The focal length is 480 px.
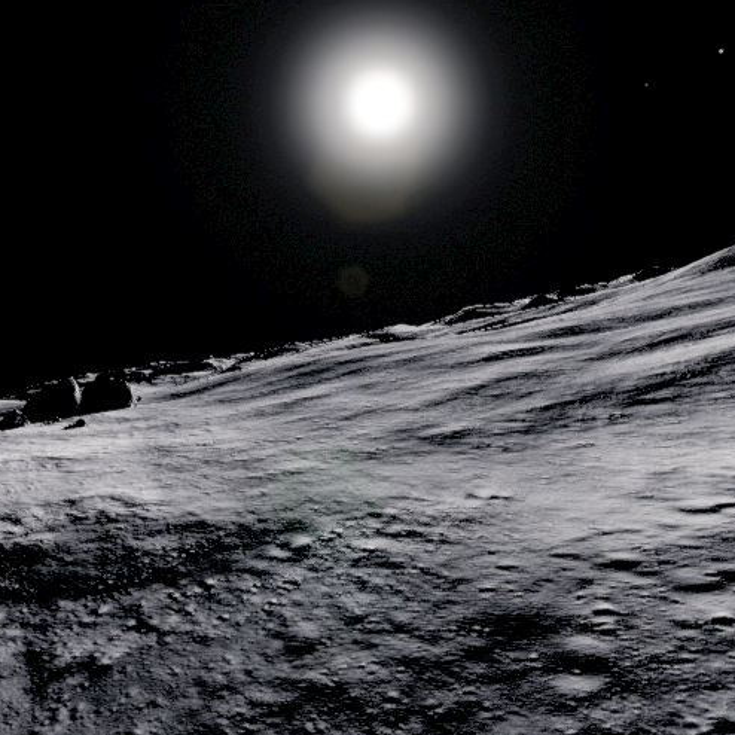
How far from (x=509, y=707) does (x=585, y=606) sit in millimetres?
4161

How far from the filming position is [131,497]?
31043mm

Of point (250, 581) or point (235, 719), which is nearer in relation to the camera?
point (235, 719)

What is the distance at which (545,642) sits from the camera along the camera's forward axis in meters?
13.5

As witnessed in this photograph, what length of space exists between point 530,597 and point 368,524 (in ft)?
29.5

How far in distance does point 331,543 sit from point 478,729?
11043mm

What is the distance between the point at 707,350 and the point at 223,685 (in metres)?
45.4

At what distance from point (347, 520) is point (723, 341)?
41.0 metres

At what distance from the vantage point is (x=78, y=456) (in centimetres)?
4425

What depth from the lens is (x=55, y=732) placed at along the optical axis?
1368 cm

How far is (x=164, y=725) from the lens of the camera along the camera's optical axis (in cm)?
1335

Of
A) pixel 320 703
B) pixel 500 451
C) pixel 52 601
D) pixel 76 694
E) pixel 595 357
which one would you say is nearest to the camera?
pixel 320 703

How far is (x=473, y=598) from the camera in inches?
628

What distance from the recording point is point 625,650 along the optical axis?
1257 cm

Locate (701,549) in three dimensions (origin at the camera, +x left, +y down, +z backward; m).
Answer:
(-10.38, 5.64, -15.88)

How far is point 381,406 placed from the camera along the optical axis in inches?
2031

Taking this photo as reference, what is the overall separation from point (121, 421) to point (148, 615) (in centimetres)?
6451

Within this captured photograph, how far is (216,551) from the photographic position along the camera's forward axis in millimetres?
22739

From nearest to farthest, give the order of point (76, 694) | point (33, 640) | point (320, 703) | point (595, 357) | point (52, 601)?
point (320, 703)
point (76, 694)
point (33, 640)
point (52, 601)
point (595, 357)

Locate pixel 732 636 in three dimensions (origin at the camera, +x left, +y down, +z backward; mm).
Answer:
(-8620, 6324, -12264)

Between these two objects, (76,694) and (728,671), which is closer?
(728,671)

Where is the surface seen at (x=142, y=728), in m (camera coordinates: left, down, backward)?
(6.10, 9.66, -13.37)

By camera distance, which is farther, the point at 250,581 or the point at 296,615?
the point at 250,581
